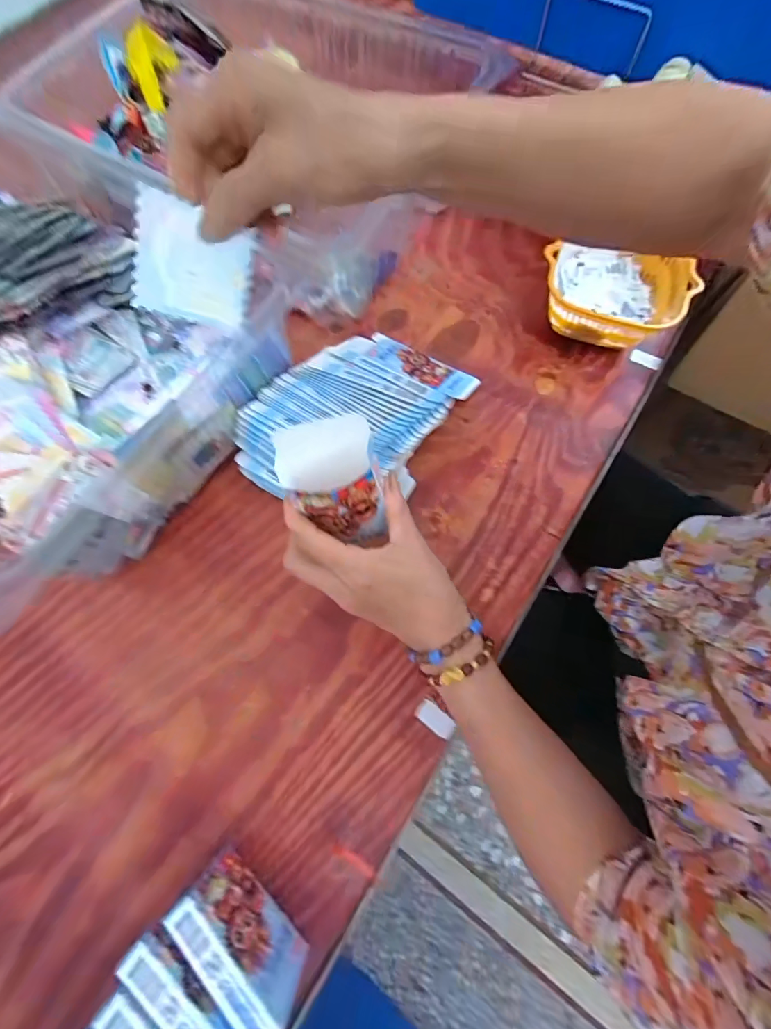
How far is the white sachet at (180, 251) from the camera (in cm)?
24.1
